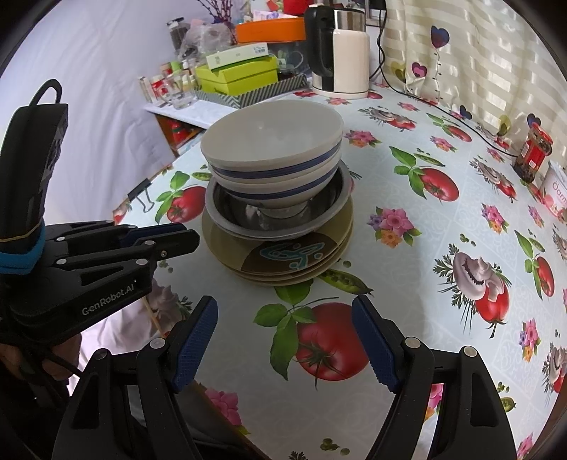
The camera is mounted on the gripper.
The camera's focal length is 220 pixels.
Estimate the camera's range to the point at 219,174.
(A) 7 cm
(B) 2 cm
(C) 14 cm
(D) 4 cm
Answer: (C)
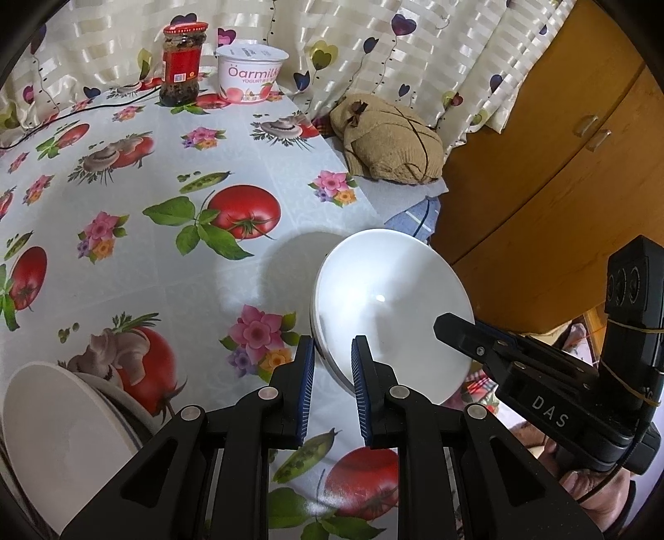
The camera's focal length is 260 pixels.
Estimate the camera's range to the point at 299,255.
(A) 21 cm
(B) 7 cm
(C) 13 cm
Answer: (A)
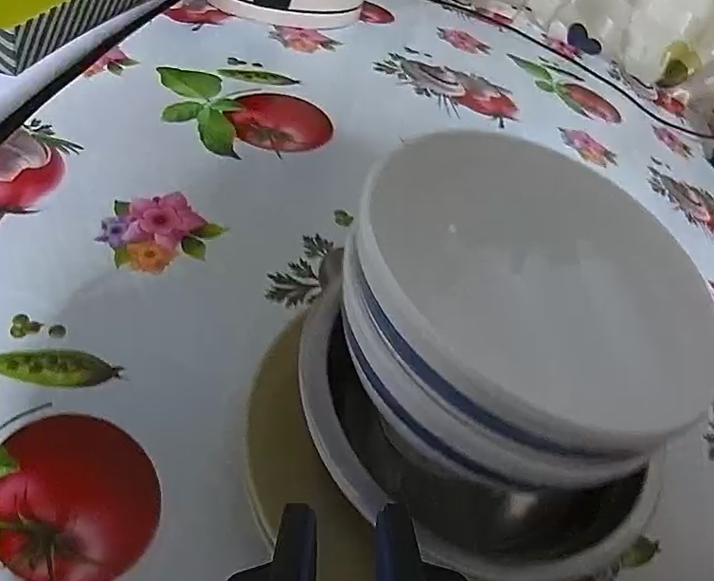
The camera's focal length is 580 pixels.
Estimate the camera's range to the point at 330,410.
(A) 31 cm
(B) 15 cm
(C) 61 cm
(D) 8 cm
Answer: (B)
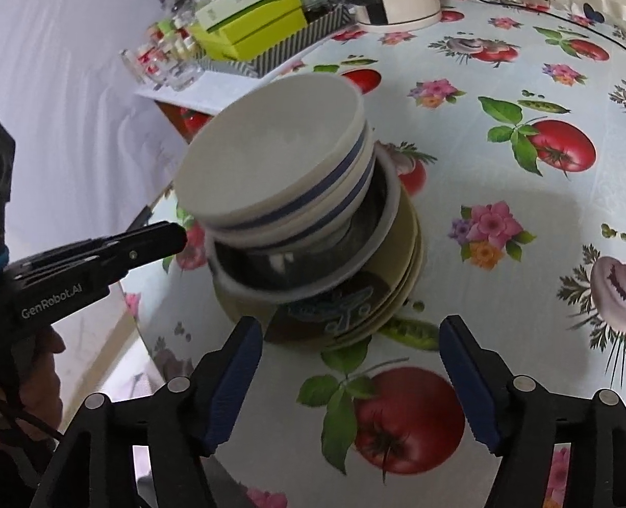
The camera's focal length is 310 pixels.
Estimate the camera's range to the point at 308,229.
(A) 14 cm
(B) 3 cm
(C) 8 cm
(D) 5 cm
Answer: (A)
